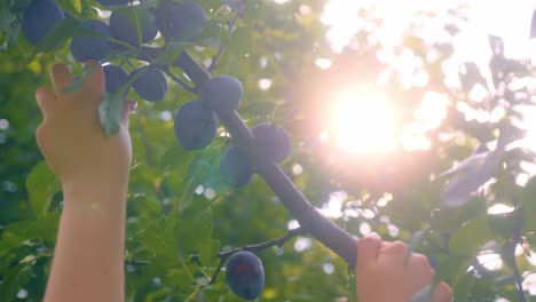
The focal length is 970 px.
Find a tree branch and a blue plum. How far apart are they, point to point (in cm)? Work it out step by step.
Tree branch: pixel (273, 171), depth ≈ 77.5 cm
Blue plum: pixel (195, 126), depth ≈ 81.0 cm
Offset across the image ≈ 7.5 cm
Depth offset = 81.0 - 77.5 = 3.5 cm
Distance = sqrt(offset across the image^2 + depth offset^2) = sqrt(7.5^2 + 3.5^2) = 8.3 cm
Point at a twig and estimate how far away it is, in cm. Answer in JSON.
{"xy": [253, 247], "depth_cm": 82.9}
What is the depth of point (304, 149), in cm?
112.6
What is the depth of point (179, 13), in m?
0.77
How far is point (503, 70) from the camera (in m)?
0.84
